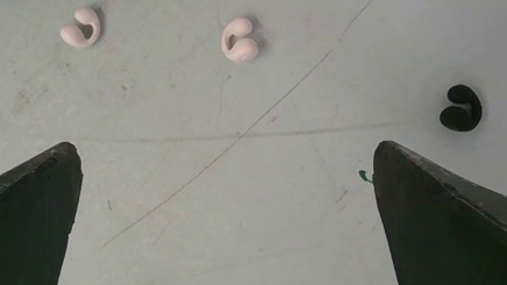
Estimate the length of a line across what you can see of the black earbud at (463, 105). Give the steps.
Real size ≈ 2.6 cm
Edge pixels: (456, 130), (469, 87)
Size in the image = √((469 − 456)² + (130 − 87)²) = 45 px
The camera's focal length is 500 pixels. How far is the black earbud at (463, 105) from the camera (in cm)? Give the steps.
Distance from the camera = focal length × real size ÷ size in the image = 500 × 2.6 ÷ 45 = 28.9 cm
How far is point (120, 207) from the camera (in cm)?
31.8
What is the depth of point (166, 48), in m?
0.328
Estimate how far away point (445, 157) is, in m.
0.290
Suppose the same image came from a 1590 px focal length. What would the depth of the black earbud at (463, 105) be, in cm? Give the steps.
Distance from the camera = focal length × real size ÷ size in the image = 1590 × 2.6 ÷ 45 = 91.9 cm
